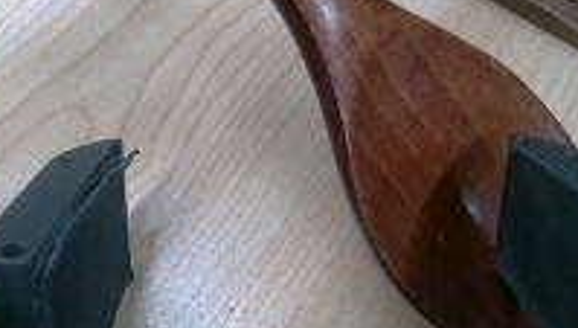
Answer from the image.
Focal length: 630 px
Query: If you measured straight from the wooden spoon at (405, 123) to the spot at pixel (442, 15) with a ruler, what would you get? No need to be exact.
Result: Roughly 2 inches.
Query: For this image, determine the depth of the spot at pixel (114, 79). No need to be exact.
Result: Roughly 5 inches.
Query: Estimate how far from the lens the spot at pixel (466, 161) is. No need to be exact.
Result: Roughly 4 inches.
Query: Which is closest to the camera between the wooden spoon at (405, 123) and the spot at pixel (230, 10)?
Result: The wooden spoon at (405, 123).
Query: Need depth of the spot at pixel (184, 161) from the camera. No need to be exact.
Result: Roughly 5 inches.
